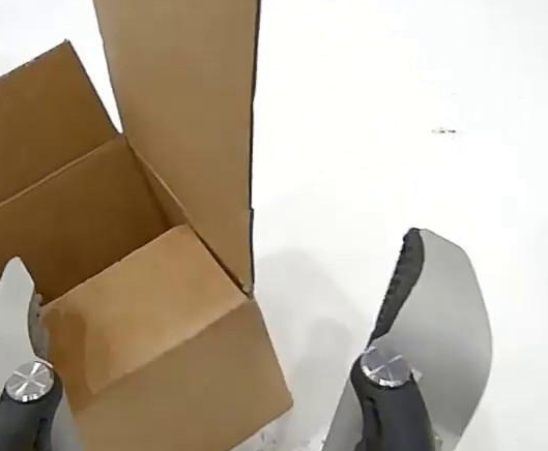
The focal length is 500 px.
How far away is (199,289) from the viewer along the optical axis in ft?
0.438

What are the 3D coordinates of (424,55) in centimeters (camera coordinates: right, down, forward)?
(7.9, -9.3, 28.2)

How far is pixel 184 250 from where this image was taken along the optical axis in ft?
0.471

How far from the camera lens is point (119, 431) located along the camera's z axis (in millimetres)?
131

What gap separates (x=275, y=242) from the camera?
0.729ft

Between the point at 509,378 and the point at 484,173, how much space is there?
0.093 meters

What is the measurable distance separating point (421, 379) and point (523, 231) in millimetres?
138

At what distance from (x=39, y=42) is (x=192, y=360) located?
13.88 inches

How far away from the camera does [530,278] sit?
19.1cm

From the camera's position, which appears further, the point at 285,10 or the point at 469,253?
the point at 285,10

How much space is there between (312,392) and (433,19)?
0.232 metres

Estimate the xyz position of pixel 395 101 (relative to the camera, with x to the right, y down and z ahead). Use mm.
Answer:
(59, -63, 263)

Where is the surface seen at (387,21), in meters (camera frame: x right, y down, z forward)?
(0.065, -0.123, 0.308)

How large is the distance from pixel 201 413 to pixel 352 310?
0.075 metres

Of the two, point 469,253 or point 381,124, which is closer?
point 469,253

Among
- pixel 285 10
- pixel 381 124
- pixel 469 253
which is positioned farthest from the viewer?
pixel 285 10

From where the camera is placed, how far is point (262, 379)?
153 mm

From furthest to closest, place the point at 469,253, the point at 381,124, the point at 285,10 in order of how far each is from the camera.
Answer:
1. the point at 285,10
2. the point at 381,124
3. the point at 469,253

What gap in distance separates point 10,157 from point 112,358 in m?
0.083

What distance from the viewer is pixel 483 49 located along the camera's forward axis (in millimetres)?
275

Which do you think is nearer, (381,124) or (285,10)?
(381,124)

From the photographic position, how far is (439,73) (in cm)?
27.0

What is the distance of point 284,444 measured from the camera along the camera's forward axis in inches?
6.64
